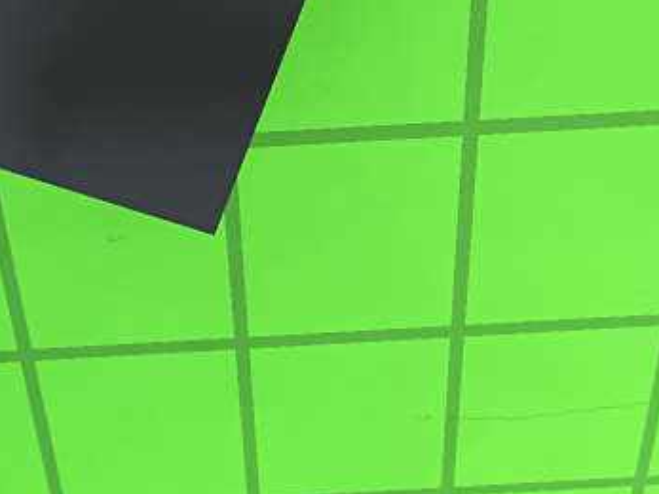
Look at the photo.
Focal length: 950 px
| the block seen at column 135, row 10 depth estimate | 15.5 cm. |
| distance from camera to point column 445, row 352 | 25.4 cm. |
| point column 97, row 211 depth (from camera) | 22.6 cm. |
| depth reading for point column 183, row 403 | 25.5 cm. |
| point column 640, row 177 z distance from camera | 23.4 cm. |
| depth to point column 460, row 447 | 27.0 cm. |
